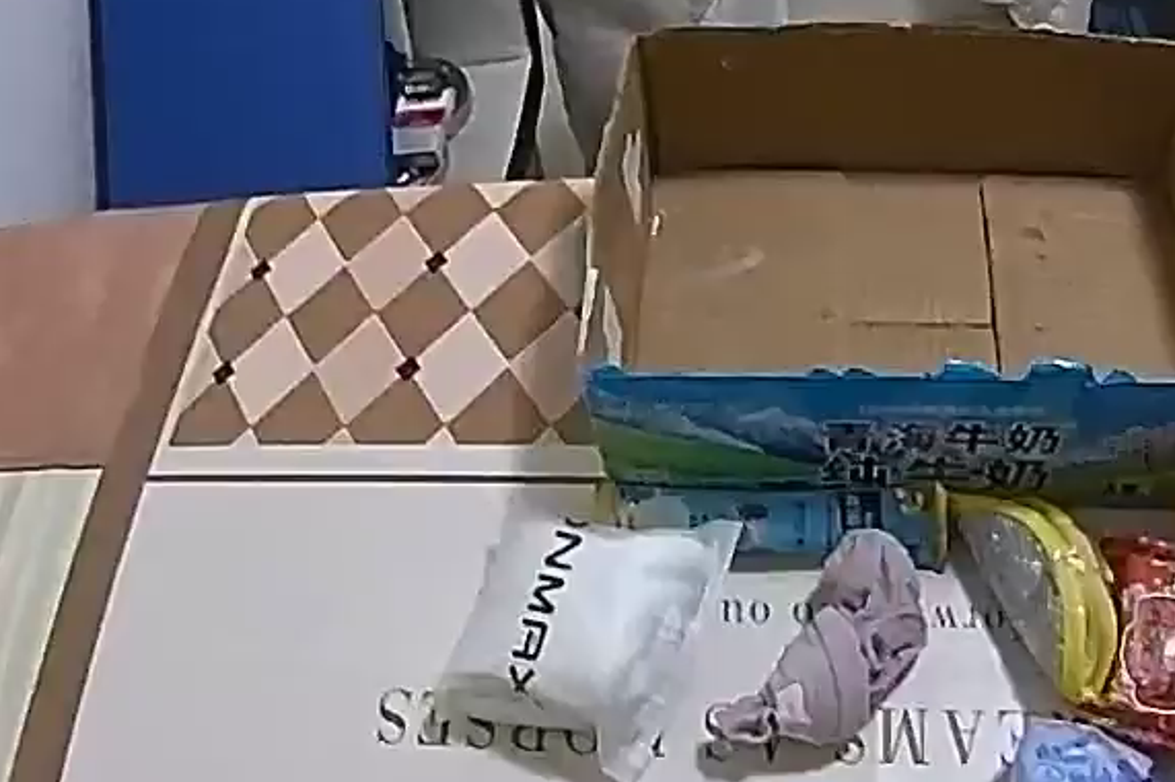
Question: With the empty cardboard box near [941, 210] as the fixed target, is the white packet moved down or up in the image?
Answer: Up

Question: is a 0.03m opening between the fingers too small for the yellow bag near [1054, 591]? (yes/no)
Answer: Yes

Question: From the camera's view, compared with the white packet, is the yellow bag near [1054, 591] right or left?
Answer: Right

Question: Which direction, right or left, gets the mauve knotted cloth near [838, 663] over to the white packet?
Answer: Left

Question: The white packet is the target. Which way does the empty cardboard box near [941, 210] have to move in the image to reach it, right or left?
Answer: Left

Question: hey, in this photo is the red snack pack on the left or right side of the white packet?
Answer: Right

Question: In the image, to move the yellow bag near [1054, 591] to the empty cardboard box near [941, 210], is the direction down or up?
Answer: Up

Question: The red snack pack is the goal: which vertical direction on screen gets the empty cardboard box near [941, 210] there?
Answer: Down

